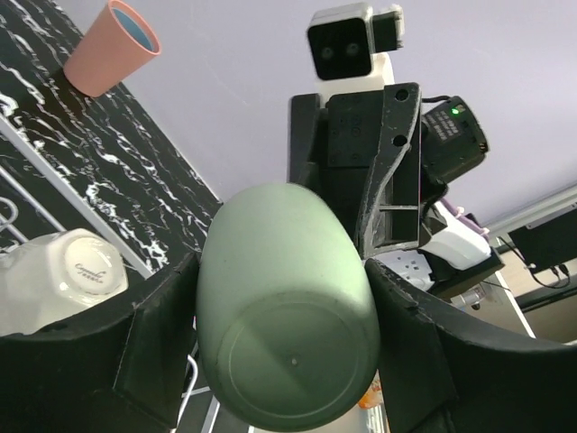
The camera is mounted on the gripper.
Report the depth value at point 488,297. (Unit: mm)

Close to 881 mm.

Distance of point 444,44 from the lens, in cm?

Its depth is about 64.0 cm.

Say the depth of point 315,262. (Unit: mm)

Somewhere near 110 mm.

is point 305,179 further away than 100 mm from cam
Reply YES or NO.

YES

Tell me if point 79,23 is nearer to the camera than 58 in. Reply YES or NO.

YES

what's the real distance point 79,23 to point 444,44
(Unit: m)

I get 0.656 m.

